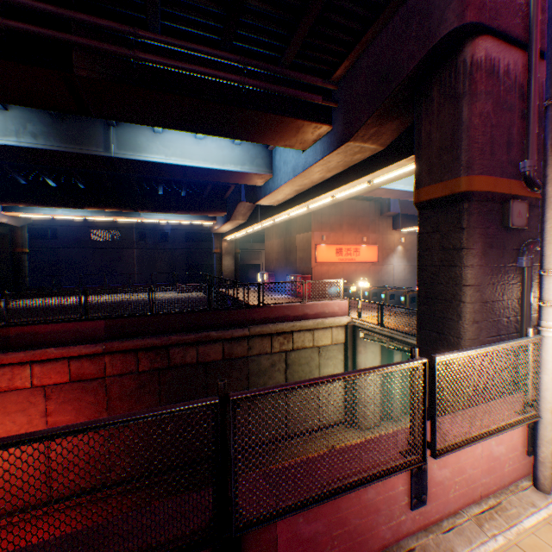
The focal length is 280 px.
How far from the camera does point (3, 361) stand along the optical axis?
9.91 m

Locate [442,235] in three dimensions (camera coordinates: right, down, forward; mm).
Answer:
(3835, -946, 6375)

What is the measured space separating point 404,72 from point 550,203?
4.64m

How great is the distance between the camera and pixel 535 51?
229 inches

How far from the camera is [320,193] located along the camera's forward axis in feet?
41.7

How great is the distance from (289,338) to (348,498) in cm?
1142

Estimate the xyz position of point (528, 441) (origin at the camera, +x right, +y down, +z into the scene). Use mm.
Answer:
(3699, 2422, 4047)

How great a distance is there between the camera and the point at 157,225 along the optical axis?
43.8 meters

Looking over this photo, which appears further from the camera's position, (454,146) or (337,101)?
(337,101)

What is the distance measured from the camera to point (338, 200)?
44.7 feet

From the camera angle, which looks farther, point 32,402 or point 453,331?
point 32,402

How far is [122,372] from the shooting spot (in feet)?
37.7

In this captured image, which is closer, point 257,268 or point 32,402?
point 32,402

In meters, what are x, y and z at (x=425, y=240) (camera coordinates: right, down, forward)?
(3.67, -0.88, 6.78)

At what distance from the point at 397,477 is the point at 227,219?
23247 mm

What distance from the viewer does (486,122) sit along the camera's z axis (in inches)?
226

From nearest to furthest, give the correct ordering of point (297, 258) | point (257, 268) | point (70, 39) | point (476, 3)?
point (476, 3), point (70, 39), point (297, 258), point (257, 268)

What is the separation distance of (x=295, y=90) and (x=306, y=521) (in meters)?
9.69

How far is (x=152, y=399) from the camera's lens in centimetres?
1202

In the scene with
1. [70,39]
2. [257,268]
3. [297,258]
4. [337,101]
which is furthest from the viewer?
[257,268]

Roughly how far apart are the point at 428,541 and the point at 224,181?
15226 millimetres

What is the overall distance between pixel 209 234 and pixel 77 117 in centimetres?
3444

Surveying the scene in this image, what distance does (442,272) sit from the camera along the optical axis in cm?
638
